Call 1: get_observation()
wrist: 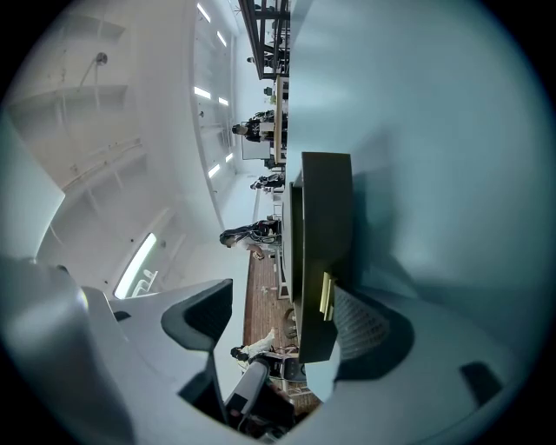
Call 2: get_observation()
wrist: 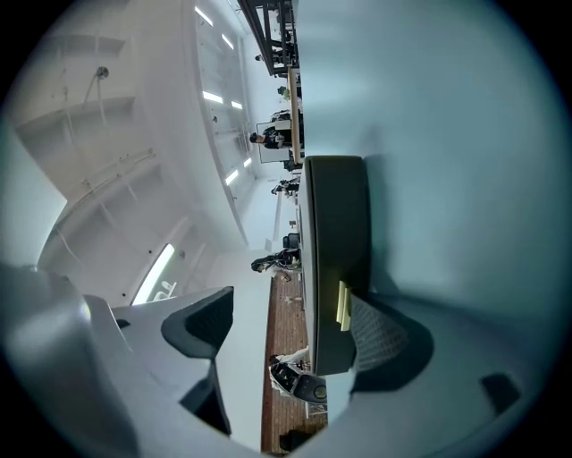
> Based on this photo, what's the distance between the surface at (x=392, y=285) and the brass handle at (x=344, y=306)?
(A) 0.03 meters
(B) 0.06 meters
A
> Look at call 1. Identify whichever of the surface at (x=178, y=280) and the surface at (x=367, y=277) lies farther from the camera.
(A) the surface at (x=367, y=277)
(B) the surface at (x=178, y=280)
B
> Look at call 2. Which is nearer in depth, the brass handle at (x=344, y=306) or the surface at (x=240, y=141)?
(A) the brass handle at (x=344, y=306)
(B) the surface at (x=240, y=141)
A
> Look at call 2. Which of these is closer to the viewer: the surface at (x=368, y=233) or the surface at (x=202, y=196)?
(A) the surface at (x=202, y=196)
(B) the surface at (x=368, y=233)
B
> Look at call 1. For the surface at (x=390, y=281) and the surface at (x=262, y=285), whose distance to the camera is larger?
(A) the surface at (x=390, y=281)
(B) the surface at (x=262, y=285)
B
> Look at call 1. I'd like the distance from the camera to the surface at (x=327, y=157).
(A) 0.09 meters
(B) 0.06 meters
A
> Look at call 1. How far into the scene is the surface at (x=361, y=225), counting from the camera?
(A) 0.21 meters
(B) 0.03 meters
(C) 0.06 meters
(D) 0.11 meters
D
